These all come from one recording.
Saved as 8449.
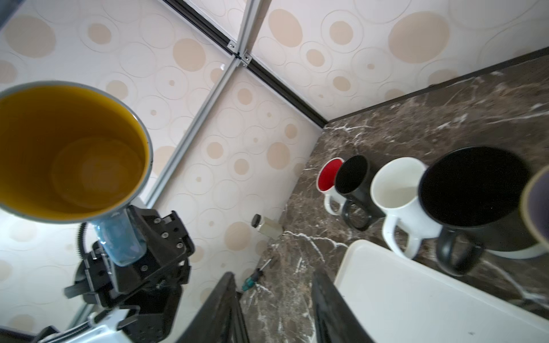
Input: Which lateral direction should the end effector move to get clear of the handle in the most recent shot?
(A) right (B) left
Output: B
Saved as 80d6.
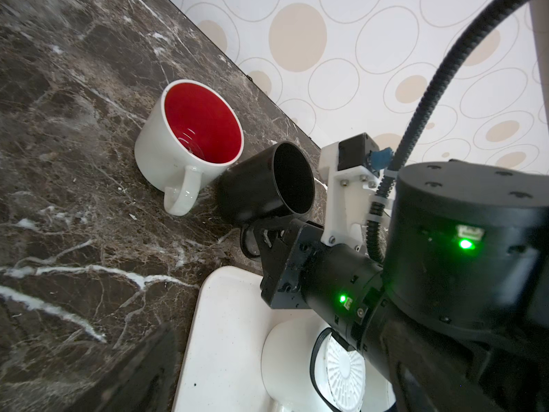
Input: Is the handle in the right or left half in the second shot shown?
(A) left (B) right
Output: A
